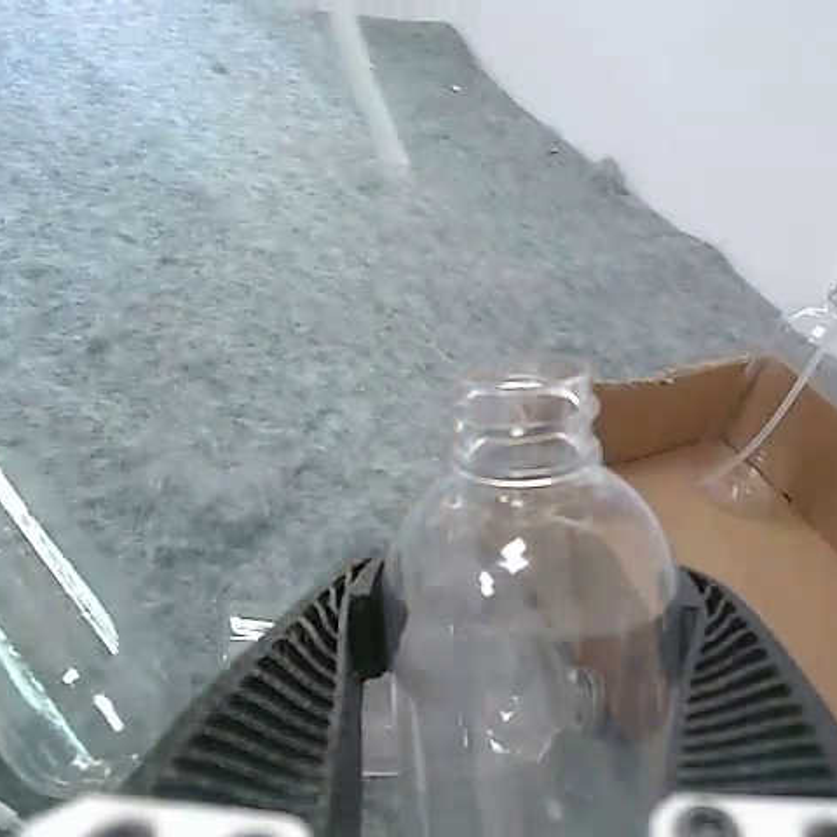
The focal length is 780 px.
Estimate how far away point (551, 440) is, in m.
0.11
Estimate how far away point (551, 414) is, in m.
0.10
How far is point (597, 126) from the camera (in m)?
0.59
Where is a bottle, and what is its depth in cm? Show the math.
Position in the image: (530, 571)
Edges: (386, 601), (675, 595)
Size in pixels = √((675 − 386)² + (601 − 595)²) = 289 px
Actual size ≈ 4.2 cm
Distance from the camera = focal length × actual size / size in pixels = 780 × 4.2 / 289 = 11.3 cm
